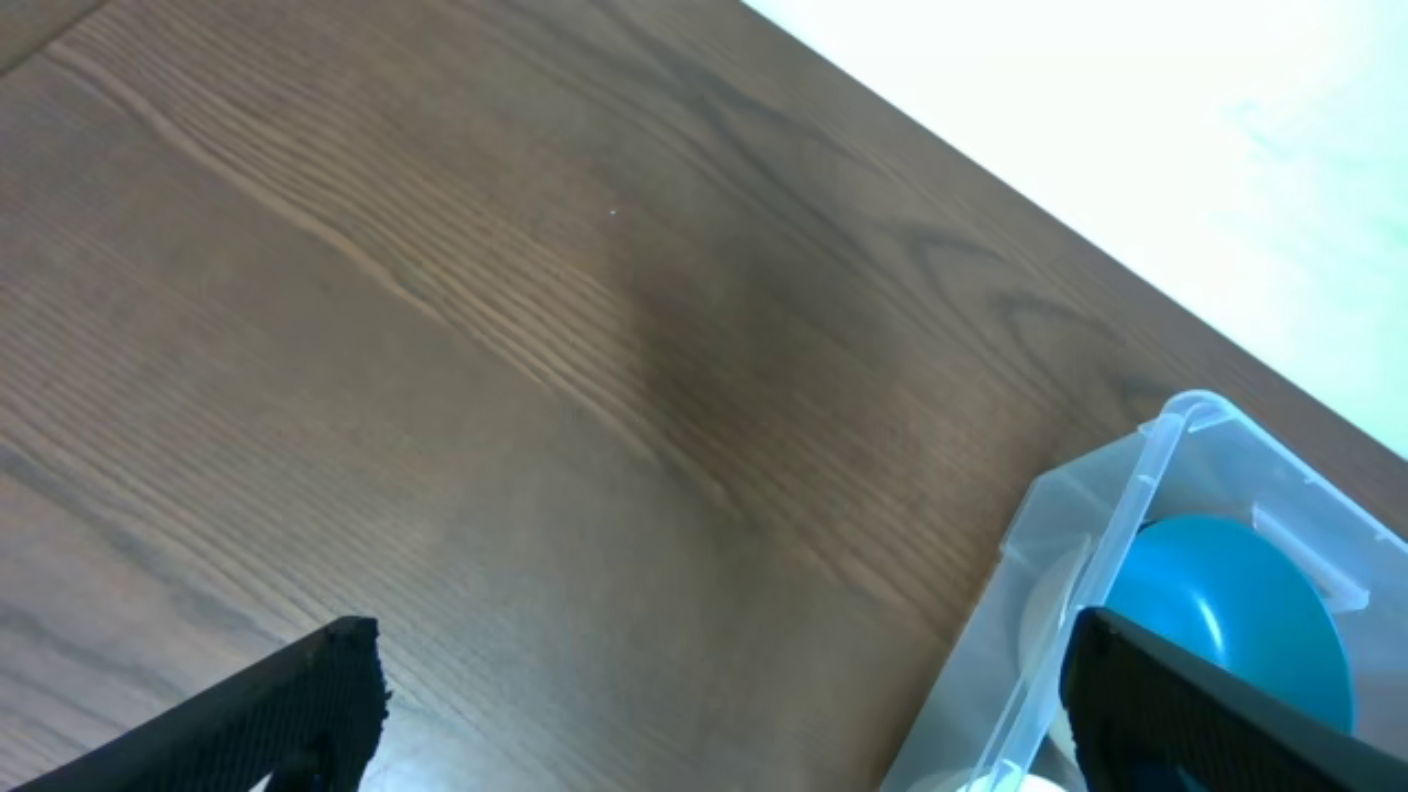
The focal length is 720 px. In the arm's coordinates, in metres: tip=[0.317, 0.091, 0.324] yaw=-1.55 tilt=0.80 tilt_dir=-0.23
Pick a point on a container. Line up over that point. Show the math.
Container: pixel (1200, 463)
Where the gripper would land: (557, 629)
Error right in the image: about 0.349 m
Error up in the image: about 0.095 m
Image right, in the arm's axes = (cos(yaw), sin(yaw)) = (cos(-1.55), sin(-1.55)) = (0.021, -1.000)
Image up, in the arm's axes = (-sin(yaw), cos(yaw)) = (1.000, 0.021)
Move = error right * image right + error up * image up = 0.349 * (0.021, -1.000) + 0.095 * (1.000, 0.021) = (0.102, -0.347) m
Target = tip + move = (0.317, 0.091) + (0.102, -0.347) = (0.419, -0.256) m
Distance to move = sqrt(0.102^2 + (-0.347)^2) = 0.362 m
Already lined up (within 0.02 m)? 0.362 >= 0.02, so no
